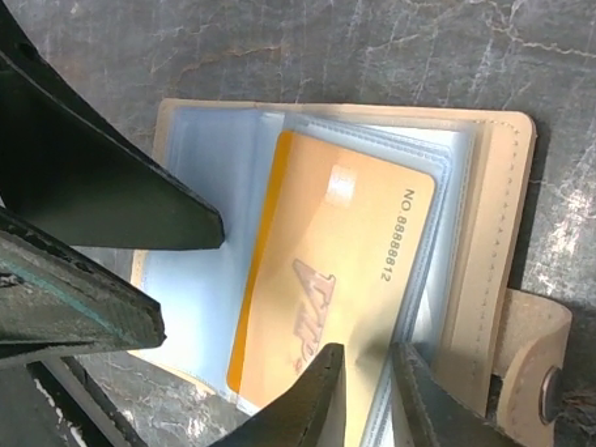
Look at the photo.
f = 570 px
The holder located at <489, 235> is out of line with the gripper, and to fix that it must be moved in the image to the left.
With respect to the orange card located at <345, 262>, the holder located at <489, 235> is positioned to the right in the frame.
